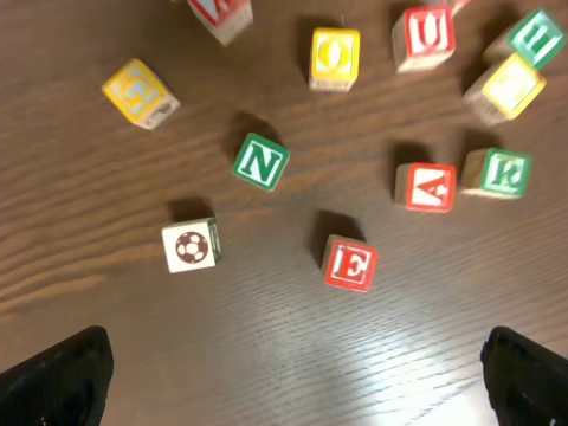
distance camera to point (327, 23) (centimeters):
27.0
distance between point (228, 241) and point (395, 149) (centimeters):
13.9
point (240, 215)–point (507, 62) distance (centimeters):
20.4
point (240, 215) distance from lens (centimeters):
28.1
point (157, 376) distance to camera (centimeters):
29.0
